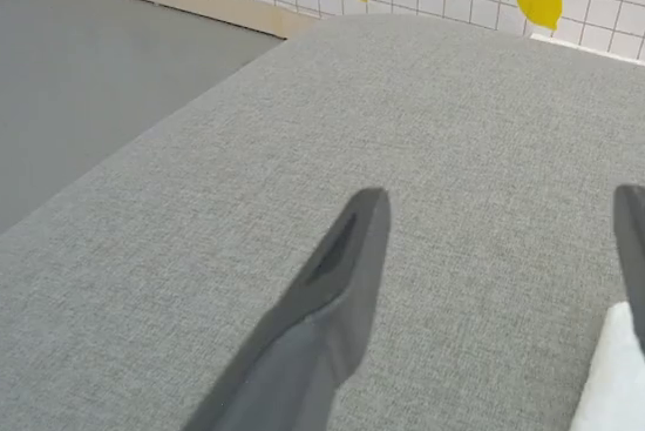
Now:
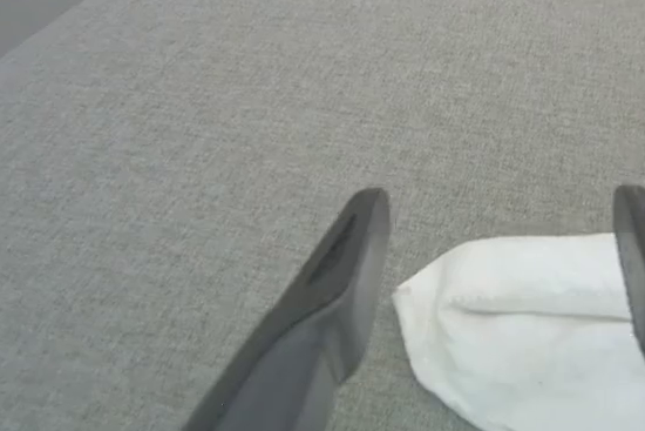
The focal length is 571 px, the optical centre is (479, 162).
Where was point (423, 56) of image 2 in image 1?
[490, 189]
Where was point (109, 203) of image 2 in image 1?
[221, 306]
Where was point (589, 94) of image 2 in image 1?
hidden
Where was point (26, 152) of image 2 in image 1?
[150, 251]
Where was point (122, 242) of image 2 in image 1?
[232, 344]
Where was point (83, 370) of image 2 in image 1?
out of view
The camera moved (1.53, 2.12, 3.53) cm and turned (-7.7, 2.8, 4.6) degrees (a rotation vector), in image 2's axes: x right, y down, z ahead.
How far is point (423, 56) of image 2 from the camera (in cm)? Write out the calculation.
Same point in image 1: (490, 189)
Lens distortion: small
Without the rotation = (490, 189) rotated by (7.7, -2.8, -4.6) degrees = (461, 112)
Disparity in y = 112 - 56 = 56 px
Pixels from centre = 112 - 162 = -50 px
Depth = (focal length * move down - pixels from centre * move ahead) / disparity = (571 * 2.12 - (-50) * 3.53) / 56 = (1210.52 - (-176.5)) / 56 = 1387.02 / 56 = 24.8 cm
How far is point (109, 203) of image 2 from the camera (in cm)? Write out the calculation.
Same point in image 1: (221, 306)
Lens distortion: small
Without the rotation = (221, 306) rotated by (7.7, -2.8, -4.6) degrees = (204, 250)
Disparity in x = 204 - 109 = 95 px
Pixels from centre = 204 - 479 = -275 px
Depth = (focal length * move right - pixels from centre * move ahead) / disparity = (571 * 1.53 - (-275) * 3.53) / 95 = (873.63 - (-970.75)) / 95 = 1844.38 / 95 = 19.4 cm
